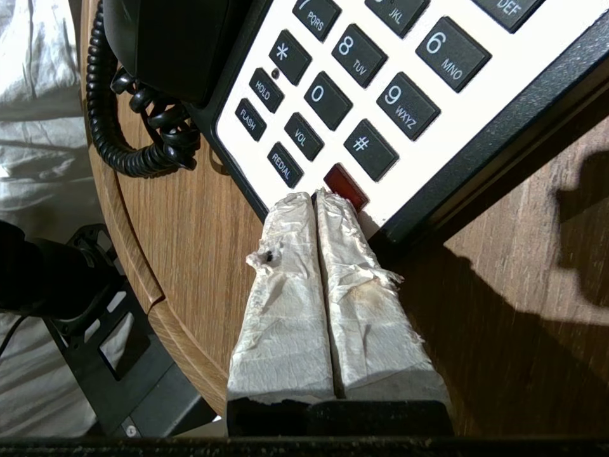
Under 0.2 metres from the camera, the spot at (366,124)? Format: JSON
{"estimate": true}
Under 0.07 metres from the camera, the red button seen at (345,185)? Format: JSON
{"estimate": false}
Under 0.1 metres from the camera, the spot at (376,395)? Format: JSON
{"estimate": true}
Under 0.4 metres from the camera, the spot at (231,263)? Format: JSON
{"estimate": true}
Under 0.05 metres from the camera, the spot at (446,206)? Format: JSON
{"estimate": false}
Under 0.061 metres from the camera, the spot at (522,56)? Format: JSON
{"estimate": false}
